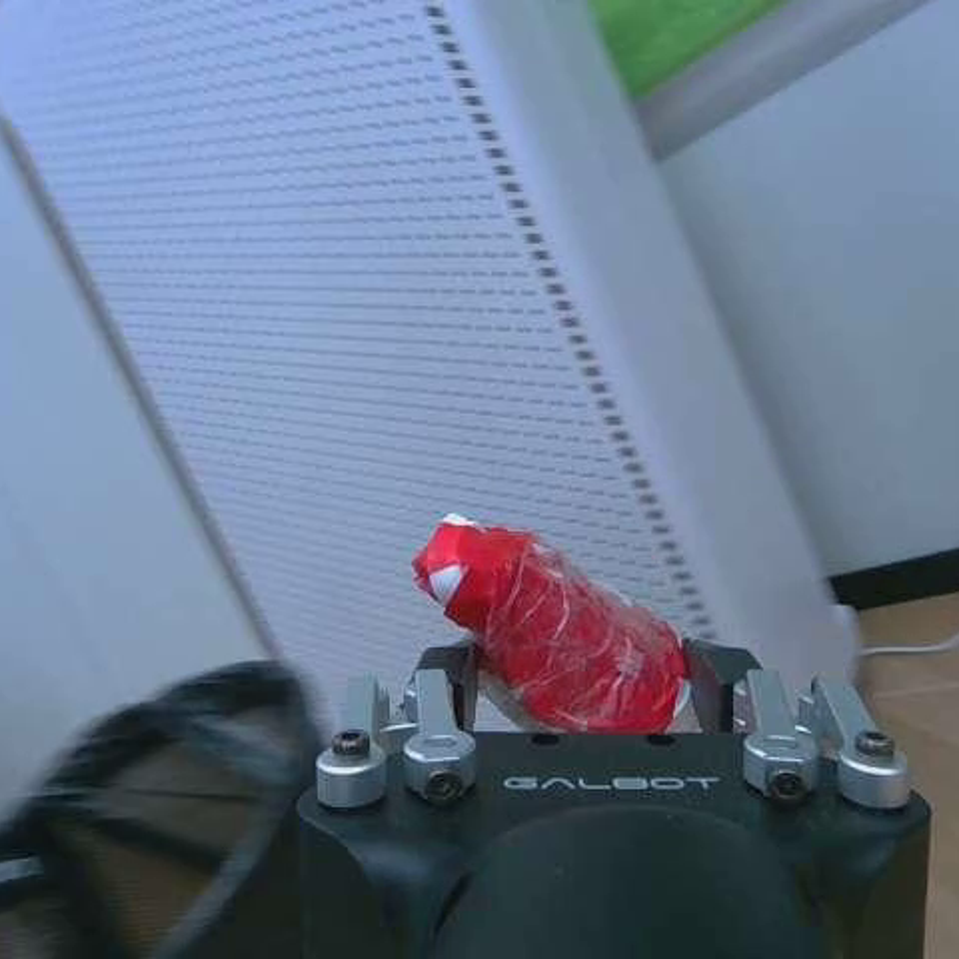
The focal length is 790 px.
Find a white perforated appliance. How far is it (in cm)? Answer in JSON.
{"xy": [376, 238], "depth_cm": 65.4}
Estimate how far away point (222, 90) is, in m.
0.677
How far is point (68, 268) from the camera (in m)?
0.886
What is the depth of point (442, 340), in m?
0.658
